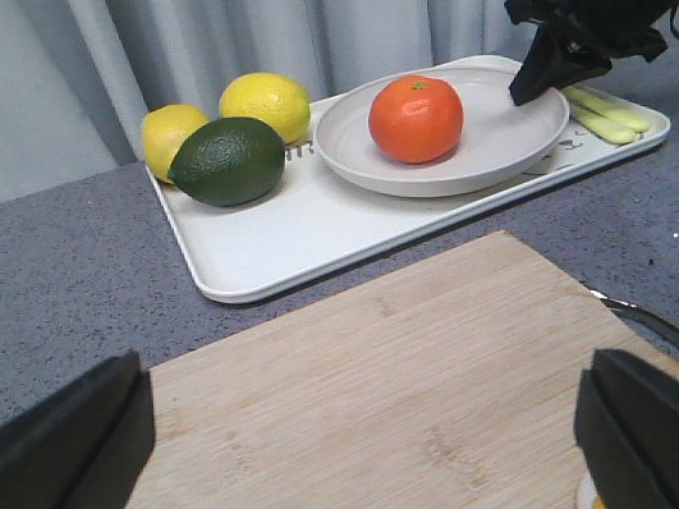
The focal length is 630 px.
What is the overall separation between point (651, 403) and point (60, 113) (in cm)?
56.8

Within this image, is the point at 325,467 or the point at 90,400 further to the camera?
the point at 325,467

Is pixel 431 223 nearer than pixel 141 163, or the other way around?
pixel 431 223

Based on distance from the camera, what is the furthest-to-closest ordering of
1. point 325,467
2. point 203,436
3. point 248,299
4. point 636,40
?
point 636,40, point 248,299, point 203,436, point 325,467

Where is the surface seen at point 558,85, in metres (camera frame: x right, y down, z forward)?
(0.175, -0.135, 0.495)

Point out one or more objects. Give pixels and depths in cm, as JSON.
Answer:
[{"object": "tray", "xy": [299, 237], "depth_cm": 43.7}, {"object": "plate", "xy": [503, 141], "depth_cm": 50.7}]

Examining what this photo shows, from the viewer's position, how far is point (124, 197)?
1.761ft

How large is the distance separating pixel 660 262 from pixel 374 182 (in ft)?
0.625

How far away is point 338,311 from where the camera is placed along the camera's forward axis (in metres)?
0.344

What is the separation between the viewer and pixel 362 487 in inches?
9.90

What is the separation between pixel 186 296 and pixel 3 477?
1.138 ft

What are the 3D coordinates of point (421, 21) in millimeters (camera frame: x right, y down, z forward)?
(87, -249, 666)

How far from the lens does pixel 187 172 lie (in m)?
0.455

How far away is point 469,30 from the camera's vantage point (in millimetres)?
692

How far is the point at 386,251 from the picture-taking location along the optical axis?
1.336 feet

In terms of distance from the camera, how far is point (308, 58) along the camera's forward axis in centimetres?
63.5

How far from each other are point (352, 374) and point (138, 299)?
0.572ft

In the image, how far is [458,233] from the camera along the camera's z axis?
1.363 ft
